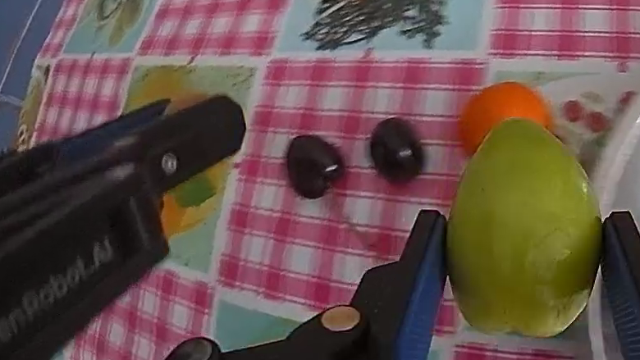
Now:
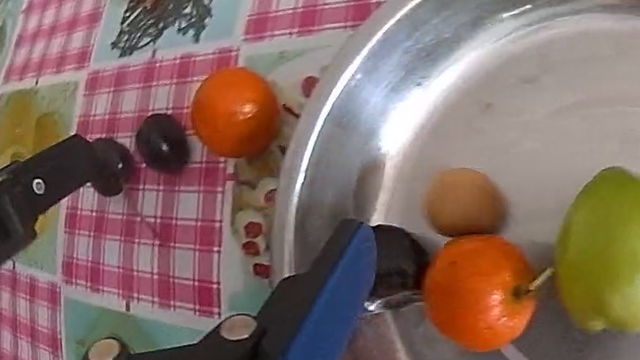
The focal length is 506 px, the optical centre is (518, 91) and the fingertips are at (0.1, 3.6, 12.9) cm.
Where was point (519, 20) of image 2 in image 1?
out of view
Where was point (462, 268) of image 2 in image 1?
out of view
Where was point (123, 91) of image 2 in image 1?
[324, 87]
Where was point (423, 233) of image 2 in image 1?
out of view
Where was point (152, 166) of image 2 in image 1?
[380, 172]
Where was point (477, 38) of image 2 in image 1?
out of view
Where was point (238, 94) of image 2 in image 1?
[521, 111]
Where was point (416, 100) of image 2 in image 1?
out of view
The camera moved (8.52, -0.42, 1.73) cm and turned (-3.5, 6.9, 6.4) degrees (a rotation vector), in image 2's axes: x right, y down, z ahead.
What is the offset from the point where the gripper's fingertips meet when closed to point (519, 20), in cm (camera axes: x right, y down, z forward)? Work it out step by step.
In image 1: out of view, so can't triangulate
Depth ≈ 19.5 cm
Right of the camera = (x − centre x) × depth ÷ focal length = (519 − 518) × 19.5 ÷ 506 = 0.0 cm
Down from the camera = (y − centre y) × depth ÷ focal length = (20 − 91) × 19.5 ÷ 506 = -2.7 cm
From the fingertips = (right, down, depth) − fingertips = (0.0, -2.7, 19.5) − (0.1, 3.6, 12.9) = (-0.1, -6.3, 6.6) cm
Between the fingers? no
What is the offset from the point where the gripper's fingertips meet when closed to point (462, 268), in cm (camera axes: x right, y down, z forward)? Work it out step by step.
In image 1: out of view, so can't triangulate
Depth ≈ 14.3 cm
Right of the camera ≈ -1.7 cm
Down from the camera ≈ 5.3 cm
From the fingertips = (right, down, depth) − fingertips = (-1.7, 5.3, 14.3) − (0.1, 3.6, 12.9) = (-1.8, 1.7, 1.4) cm
Between the fingers? no
